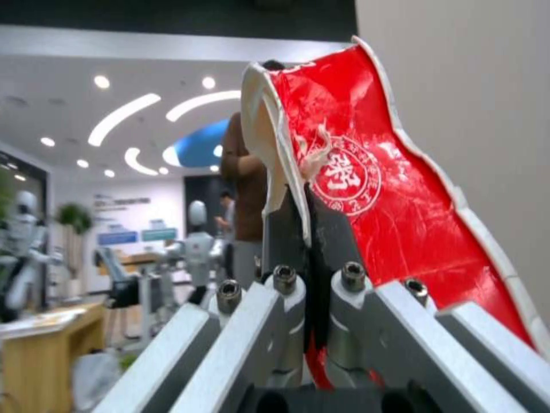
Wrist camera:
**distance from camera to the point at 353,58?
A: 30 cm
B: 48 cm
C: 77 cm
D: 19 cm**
D

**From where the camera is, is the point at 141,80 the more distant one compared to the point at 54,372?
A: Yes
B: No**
A

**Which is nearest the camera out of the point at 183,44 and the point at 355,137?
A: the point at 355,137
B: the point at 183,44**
A

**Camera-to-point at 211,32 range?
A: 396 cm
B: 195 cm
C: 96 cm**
A

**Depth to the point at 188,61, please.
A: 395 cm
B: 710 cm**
A

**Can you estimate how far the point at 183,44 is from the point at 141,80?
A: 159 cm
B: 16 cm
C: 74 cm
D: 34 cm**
C

